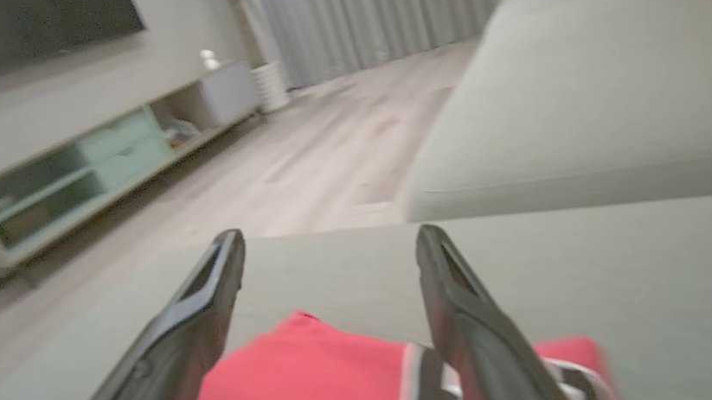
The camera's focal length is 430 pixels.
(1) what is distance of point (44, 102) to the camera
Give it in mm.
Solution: 2038 mm
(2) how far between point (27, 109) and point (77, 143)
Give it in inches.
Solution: 14.8 in
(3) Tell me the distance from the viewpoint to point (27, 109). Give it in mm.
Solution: 1960 mm
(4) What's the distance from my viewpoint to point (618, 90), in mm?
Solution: 565 mm
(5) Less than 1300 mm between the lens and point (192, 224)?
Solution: no
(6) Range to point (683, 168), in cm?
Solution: 43.7 cm
